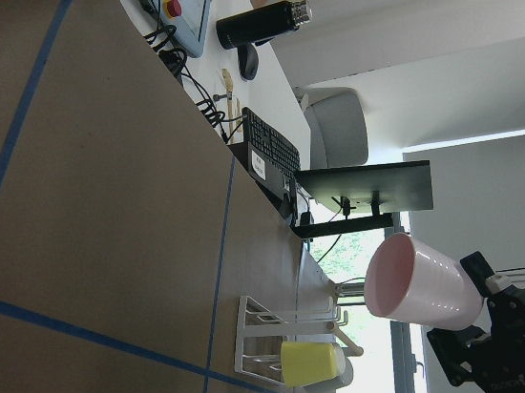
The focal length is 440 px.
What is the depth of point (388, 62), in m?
2.247
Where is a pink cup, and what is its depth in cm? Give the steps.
Location: (414, 285)
Endpoints: (367, 269), (479, 295)
Apparent span = sqrt((479 - 367)^2 + (295 - 269)^2) = 115 px
Actual span ≈ 11.5 cm
Depth = focal length * actual span / apparent span = 440 * 11.5 / 115 = 44.0 cm
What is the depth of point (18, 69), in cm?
40.9
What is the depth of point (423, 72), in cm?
227.7
